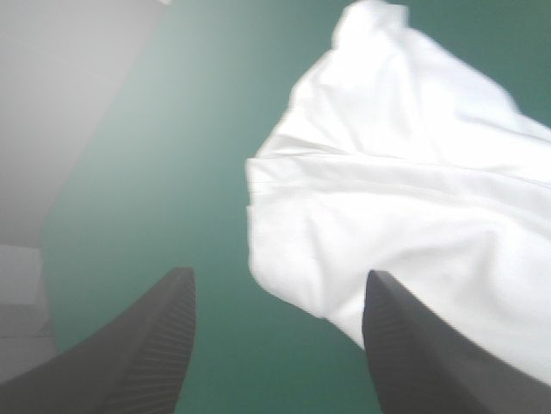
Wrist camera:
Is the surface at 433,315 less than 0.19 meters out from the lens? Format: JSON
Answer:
{"result": true}
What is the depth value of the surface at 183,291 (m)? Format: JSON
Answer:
{"result_m": 0.107}
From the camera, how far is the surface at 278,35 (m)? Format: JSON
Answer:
{"result_m": 0.386}
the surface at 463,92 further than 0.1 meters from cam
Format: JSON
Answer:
{"result": true}
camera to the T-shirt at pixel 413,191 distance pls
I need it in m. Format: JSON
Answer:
{"result_m": 0.256}
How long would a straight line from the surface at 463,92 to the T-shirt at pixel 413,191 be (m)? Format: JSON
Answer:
{"result_m": 0.064}
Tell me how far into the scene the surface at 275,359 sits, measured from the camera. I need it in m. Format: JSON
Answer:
{"result_m": 0.305}
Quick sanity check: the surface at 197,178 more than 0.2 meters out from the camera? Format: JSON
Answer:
{"result": true}
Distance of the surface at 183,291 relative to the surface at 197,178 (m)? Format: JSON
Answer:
{"result_m": 0.317}
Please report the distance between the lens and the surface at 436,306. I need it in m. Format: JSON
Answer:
{"result_m": 0.233}
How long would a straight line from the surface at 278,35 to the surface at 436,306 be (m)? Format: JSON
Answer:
{"result_m": 0.266}
